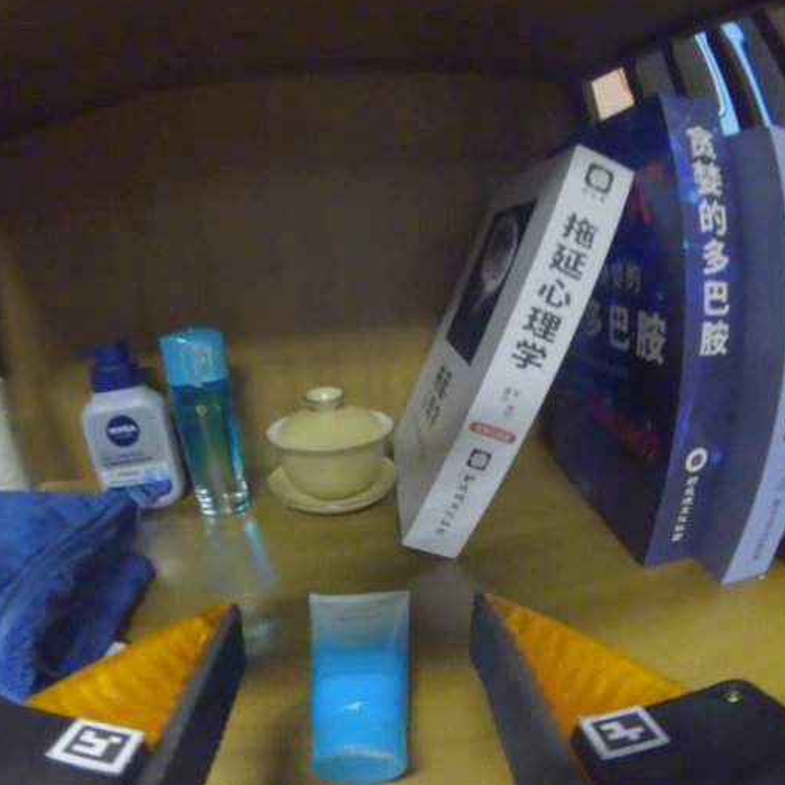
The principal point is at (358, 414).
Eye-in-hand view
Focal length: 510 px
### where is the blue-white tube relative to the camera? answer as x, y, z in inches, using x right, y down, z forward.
[0.2, 4.2, 6.1]

